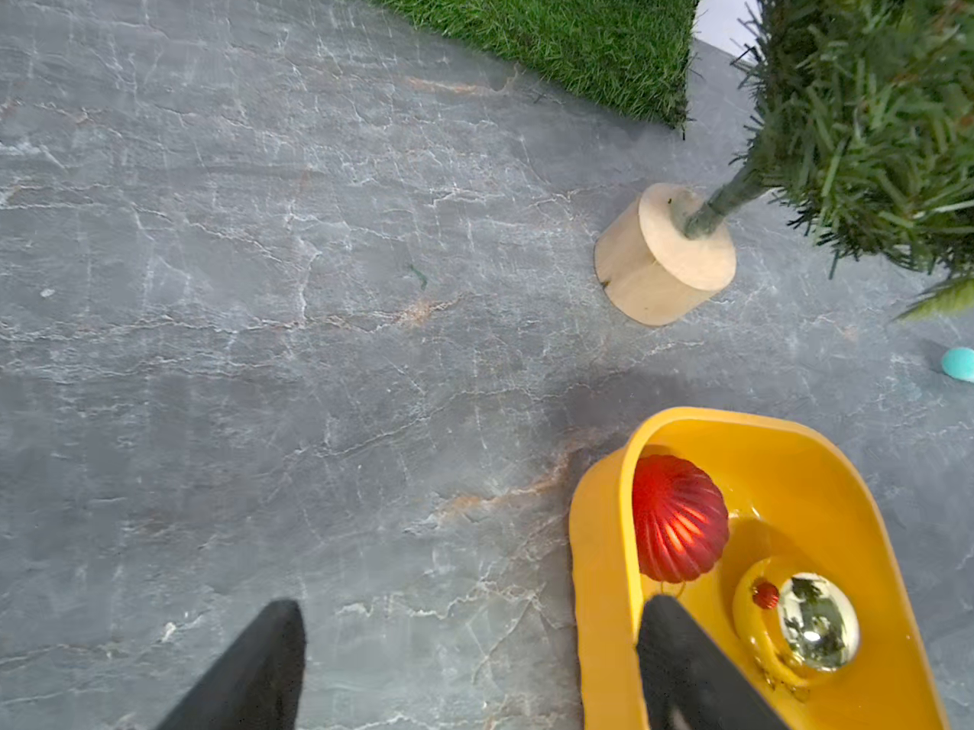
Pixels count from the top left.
The left/right displacement of the red bauble near (680,514) relative to the tool tip is 10.3 centimetres to the right.
Measured against the claw, the yellow tray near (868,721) lies right.
The forward offset of the red bauble near (680,514) from the gripper's fingertips along the gripper's pointing direction is 11.8 centimetres.
Measured along the approach axis, the fingertips are short of the yellow tray by 8.1 centimetres.
In the camera picture, the jaws need to travel toward the yellow tray by going down.
